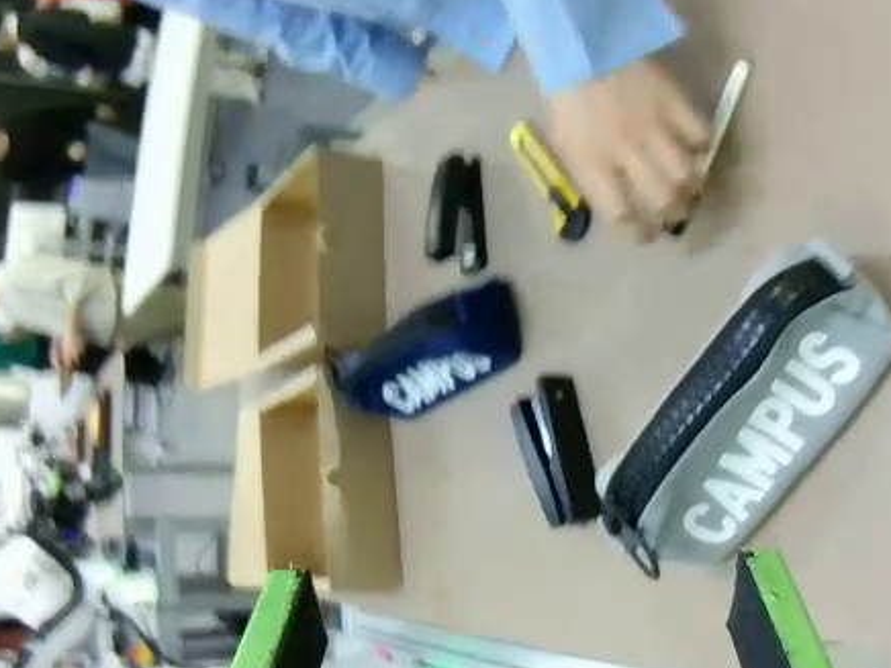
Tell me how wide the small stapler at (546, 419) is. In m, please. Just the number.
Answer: 0.053
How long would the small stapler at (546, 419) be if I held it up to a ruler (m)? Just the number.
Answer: 0.114
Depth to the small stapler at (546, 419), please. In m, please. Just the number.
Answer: 0.569
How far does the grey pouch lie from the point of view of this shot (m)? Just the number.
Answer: 0.379
